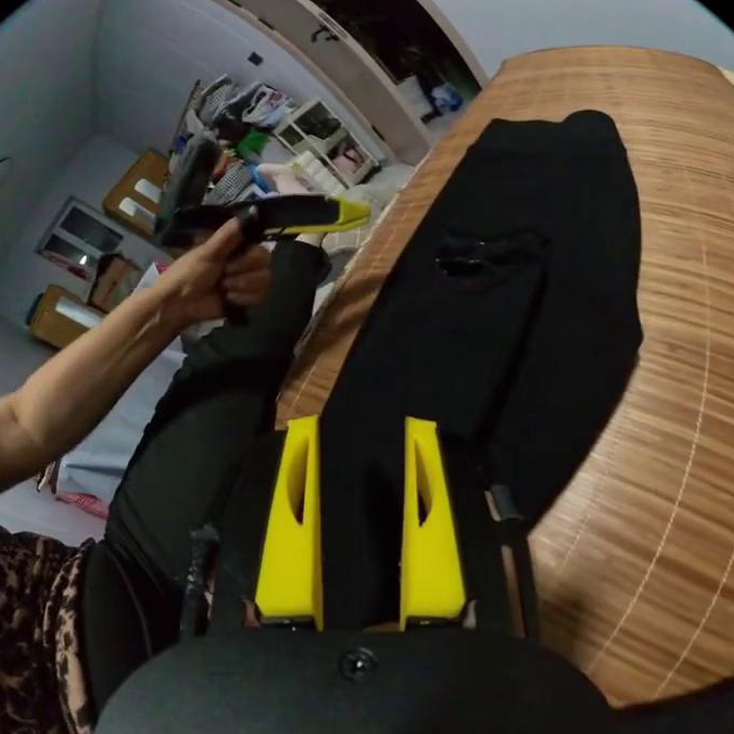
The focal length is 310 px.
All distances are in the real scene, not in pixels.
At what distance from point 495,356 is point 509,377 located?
20 mm

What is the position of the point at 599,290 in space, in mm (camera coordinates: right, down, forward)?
(189, -73, 209)

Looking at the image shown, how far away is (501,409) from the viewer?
0.216 m

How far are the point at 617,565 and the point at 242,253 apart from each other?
38.3 cm

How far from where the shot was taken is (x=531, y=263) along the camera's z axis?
0.240 meters

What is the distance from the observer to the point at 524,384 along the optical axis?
0.217 meters

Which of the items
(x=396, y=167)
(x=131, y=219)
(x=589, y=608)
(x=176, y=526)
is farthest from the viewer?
(x=131, y=219)

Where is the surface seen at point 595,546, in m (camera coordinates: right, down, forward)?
(0.158, 0.111, 0.146)

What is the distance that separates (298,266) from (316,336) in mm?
253

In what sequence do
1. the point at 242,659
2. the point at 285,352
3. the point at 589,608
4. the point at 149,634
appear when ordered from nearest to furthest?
1. the point at 242,659
2. the point at 589,608
3. the point at 149,634
4. the point at 285,352

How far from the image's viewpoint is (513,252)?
0.828 feet

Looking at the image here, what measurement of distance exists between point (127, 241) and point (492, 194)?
530.2cm

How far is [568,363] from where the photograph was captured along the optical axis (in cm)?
20.4

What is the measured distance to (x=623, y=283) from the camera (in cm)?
19.8

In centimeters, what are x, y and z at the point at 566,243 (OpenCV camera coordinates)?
(18.3, -12.5, 24.6)

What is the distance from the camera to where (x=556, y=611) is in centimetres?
13.5

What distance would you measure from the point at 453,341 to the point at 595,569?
0.203 metres

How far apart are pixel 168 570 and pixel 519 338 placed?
0.419 m

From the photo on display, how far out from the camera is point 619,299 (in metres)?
0.196

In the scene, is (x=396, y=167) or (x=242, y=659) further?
(x=396, y=167)

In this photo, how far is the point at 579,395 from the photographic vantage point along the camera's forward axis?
0.621 feet

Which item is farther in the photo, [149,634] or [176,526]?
[176,526]
